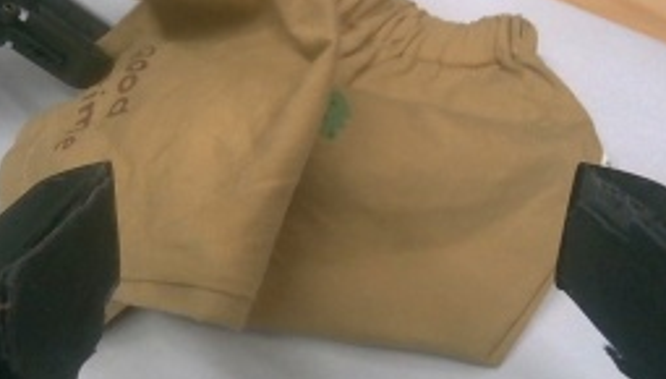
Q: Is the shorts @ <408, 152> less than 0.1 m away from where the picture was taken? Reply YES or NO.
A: NO
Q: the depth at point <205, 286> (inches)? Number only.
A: 5.6
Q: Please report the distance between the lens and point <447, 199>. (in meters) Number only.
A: 0.221
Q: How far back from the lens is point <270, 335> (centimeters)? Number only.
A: 20.8
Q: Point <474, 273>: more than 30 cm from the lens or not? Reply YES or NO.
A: NO
